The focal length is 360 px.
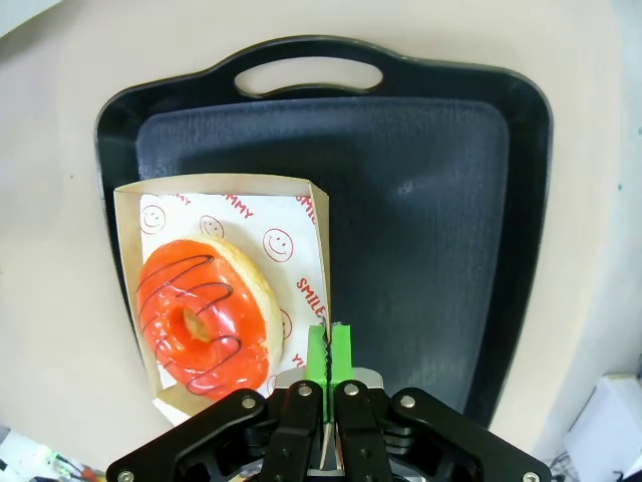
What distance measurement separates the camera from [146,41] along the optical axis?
0.201m

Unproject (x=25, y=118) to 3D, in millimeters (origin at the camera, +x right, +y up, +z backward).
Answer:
(-259, 114, -227)

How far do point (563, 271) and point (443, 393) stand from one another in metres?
0.137

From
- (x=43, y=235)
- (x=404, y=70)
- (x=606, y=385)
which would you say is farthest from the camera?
(x=606, y=385)

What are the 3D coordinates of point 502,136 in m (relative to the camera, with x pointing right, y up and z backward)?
(0.112, 0.071, -0.201)

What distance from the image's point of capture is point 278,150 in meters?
0.219

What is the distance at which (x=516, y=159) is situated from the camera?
200 millimetres

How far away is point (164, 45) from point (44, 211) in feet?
0.600

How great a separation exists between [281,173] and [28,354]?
40.1 centimetres

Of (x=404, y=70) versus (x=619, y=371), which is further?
(x=619, y=371)

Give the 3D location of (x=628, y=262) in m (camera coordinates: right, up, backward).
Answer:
(1.208, -0.052, -1.071)

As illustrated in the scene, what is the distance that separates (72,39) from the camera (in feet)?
0.658

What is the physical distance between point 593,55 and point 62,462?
116.6cm

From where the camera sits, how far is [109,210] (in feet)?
0.727

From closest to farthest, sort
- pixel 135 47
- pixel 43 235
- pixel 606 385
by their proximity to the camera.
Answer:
pixel 135 47, pixel 43 235, pixel 606 385

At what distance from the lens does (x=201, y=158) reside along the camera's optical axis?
22.5cm

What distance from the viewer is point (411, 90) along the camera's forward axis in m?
0.194

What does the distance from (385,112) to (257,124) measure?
79 millimetres

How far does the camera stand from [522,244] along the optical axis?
20.8 centimetres

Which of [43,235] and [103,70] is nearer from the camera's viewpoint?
[103,70]

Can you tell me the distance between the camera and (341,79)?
0.199 metres

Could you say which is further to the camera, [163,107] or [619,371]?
[619,371]

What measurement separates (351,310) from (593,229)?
0.193 metres
